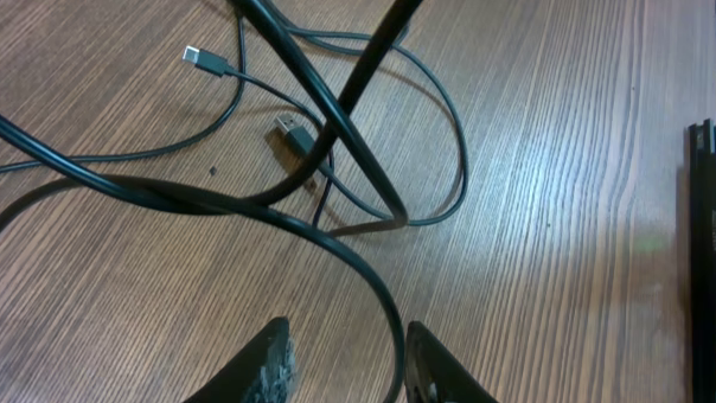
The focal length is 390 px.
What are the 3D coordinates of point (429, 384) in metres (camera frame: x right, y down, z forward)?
(0.013, 0.033, 0.068)

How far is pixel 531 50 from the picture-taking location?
0.38m

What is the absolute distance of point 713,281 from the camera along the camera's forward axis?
14.35 inches

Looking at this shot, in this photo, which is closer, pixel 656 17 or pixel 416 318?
pixel 416 318

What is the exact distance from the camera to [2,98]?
20.0 centimetres

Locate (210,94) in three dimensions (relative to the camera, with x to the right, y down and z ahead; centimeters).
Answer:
(-9.5, -6.9, 24.4)

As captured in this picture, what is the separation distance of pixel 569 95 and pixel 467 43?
0.12 m

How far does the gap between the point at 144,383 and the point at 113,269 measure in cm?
6.0

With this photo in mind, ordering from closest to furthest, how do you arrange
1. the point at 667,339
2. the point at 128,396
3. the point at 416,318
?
the point at 128,396 → the point at 416,318 → the point at 667,339

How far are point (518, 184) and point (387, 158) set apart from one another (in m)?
0.12

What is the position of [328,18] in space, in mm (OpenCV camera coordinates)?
(-23, -142, 297)

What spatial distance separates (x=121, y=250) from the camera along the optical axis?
7.94 inches

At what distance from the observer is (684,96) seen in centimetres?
47.2

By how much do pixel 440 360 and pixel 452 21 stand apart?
0.34 meters

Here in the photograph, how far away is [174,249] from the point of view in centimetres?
21.2

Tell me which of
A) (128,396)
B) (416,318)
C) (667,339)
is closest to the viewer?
(128,396)

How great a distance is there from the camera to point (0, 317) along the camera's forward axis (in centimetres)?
17.6

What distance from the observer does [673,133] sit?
1.447 ft

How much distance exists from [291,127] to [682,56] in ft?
1.77

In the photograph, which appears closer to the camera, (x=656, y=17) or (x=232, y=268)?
(x=232, y=268)

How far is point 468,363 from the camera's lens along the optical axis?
0.26 meters

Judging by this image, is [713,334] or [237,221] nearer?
[237,221]
